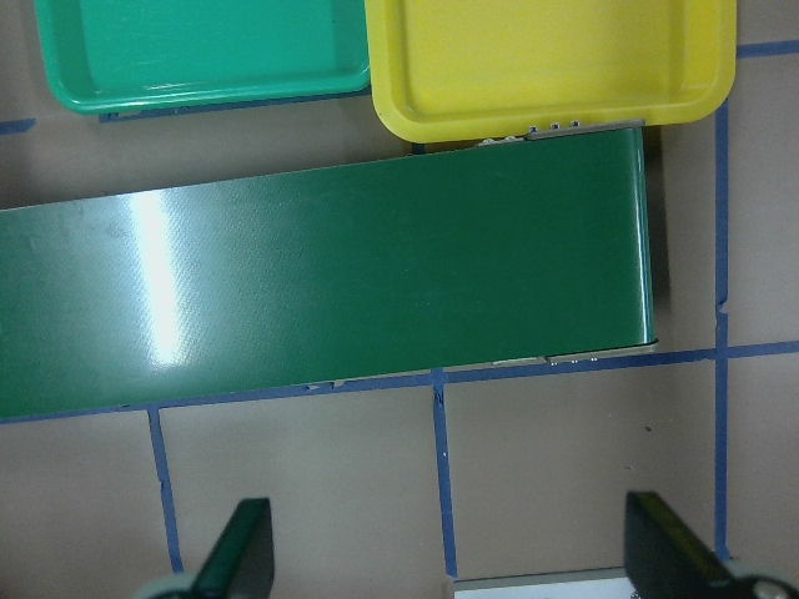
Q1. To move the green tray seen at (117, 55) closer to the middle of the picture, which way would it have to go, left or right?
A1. right

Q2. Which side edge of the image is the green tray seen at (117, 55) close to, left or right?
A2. left

